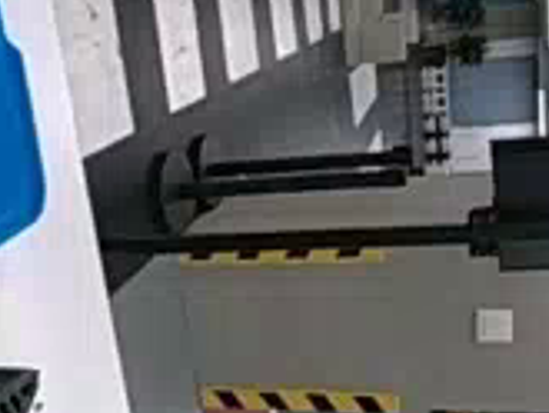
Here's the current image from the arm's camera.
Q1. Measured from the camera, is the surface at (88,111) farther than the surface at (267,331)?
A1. No

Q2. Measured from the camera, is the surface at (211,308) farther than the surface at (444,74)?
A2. No

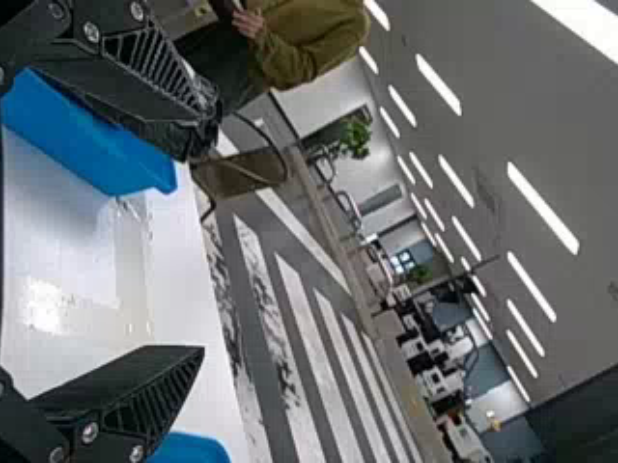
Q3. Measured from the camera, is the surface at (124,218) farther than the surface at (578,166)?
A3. No

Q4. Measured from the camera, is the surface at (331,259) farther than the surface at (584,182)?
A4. Yes

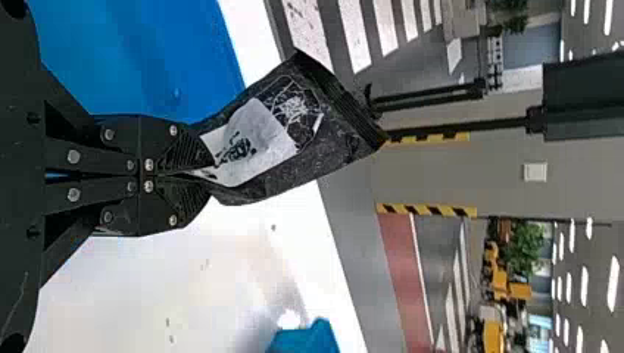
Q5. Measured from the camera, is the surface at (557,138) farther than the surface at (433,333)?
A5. No

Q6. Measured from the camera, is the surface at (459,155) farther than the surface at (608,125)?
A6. Yes

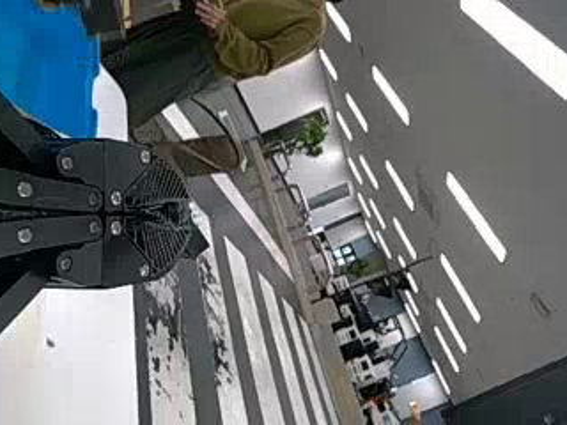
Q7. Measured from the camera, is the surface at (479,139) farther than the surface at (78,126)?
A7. Yes

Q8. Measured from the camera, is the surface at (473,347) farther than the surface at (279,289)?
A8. Yes

